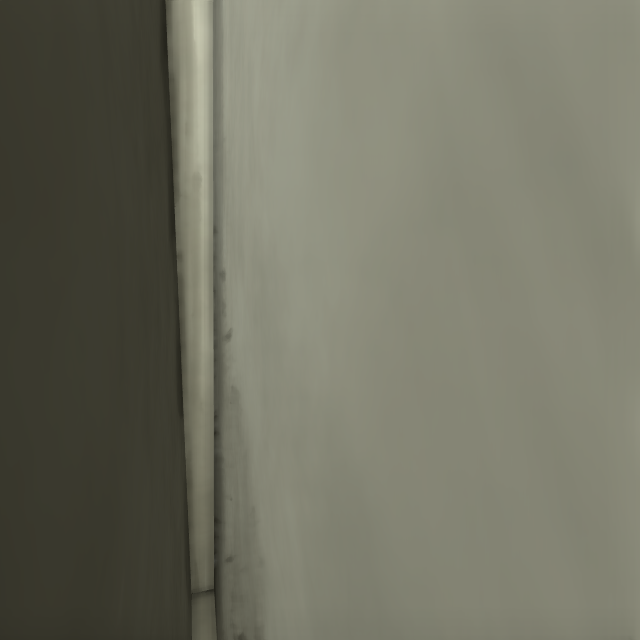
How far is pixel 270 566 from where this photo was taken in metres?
0.353

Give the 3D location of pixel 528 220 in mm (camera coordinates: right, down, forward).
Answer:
(39, -19, 74)

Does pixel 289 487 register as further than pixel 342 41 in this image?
Yes

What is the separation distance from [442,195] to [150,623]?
397 mm

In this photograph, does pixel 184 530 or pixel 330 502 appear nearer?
pixel 330 502

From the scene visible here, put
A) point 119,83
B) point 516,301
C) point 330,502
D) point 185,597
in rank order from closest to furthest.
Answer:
point 516,301, point 330,502, point 119,83, point 185,597

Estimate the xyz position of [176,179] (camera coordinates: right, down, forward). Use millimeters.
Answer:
(-374, -366, 1026)

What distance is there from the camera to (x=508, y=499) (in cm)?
8.0

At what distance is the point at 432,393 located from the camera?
0.345 feet

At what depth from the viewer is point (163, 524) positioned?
0.466 m

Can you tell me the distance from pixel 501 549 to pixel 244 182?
0.442m

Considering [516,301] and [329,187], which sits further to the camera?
[329,187]

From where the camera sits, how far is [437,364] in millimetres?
103

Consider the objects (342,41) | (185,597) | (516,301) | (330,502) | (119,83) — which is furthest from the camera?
(185,597)

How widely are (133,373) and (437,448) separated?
0.750 feet

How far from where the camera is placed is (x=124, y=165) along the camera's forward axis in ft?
0.836

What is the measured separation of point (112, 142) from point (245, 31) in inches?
11.36

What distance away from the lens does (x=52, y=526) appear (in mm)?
112

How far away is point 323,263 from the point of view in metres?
0.189

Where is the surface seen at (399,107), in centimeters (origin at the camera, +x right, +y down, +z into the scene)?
(2.4, -6.4, 11.8)

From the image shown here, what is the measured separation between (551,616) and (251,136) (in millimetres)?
416

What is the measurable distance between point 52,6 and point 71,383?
0.396 feet

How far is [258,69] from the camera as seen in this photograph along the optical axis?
0.346 m
